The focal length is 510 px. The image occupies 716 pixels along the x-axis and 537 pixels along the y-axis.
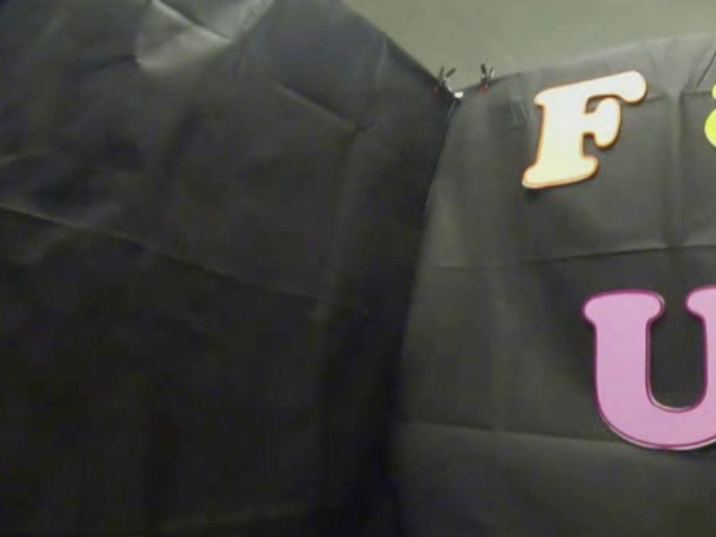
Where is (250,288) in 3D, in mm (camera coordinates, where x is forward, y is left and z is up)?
(770, 171, -27)

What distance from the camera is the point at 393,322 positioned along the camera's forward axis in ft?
3.435

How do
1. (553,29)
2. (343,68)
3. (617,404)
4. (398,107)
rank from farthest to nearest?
(553,29), (398,107), (343,68), (617,404)

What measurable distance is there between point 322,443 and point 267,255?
14.56 inches

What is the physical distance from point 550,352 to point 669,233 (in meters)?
0.329

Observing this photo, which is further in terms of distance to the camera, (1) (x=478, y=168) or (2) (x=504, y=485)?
(1) (x=478, y=168)

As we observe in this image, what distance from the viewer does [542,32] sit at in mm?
2025

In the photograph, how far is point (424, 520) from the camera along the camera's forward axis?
928mm

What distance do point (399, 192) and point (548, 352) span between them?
0.509 metres

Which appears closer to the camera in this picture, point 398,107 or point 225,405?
point 225,405

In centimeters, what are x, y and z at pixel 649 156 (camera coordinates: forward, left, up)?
(80.7, -52.1, 26.4)

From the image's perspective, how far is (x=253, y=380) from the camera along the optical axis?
75.2cm

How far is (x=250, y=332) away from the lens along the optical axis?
2.489 ft

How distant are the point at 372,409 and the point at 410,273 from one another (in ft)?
1.119

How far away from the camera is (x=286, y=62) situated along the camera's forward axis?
81.8 cm

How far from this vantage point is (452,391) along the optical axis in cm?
95.8

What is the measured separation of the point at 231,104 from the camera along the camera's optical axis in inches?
29.05

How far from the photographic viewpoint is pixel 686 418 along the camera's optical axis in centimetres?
59.9

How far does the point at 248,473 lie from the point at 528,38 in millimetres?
2301

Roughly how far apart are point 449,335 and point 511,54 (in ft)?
6.319

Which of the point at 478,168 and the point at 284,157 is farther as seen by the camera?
the point at 478,168

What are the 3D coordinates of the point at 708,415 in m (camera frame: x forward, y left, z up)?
(0.573, -0.514, -0.250)

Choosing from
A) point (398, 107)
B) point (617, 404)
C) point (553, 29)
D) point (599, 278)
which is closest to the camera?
point (617, 404)
